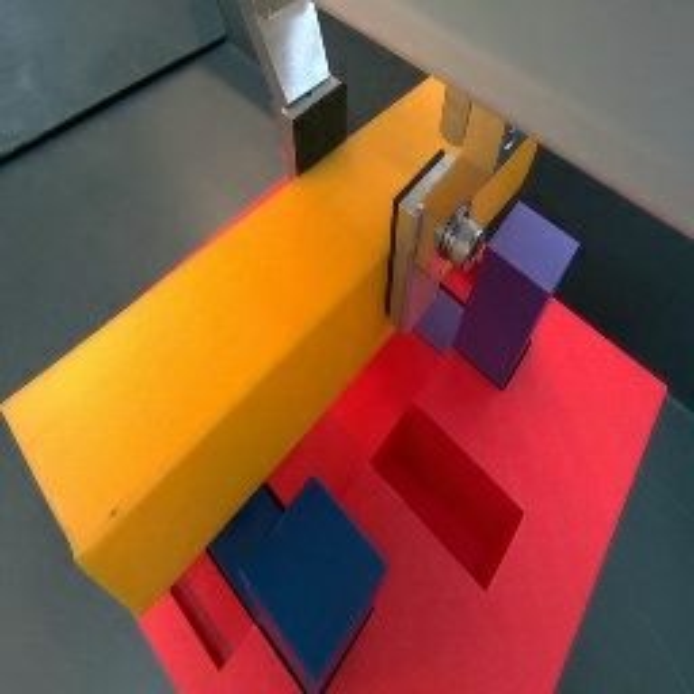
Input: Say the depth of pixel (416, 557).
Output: 17.2 centimeters
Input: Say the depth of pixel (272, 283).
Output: 10.9 centimeters
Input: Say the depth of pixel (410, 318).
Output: 13.0 centimeters
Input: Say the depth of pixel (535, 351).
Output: 22.3 centimeters
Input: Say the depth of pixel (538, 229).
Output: 18.3 centimeters
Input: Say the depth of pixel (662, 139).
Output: 4.8 centimeters
